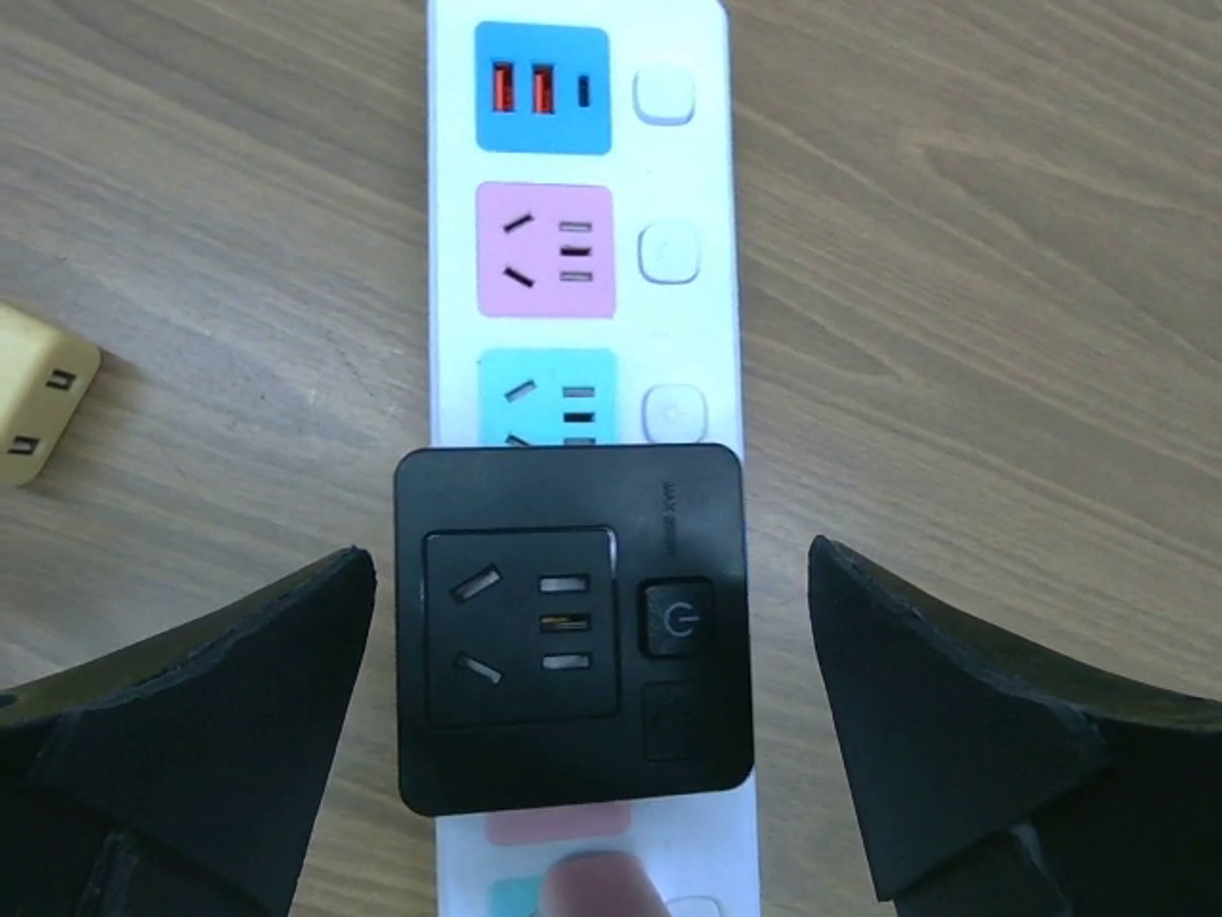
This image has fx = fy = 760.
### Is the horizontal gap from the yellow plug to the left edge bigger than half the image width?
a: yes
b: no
b

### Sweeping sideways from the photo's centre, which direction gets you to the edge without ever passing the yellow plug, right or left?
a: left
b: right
b

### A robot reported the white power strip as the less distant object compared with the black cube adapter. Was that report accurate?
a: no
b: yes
a

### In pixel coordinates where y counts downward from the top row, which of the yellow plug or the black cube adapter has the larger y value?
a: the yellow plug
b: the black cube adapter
b

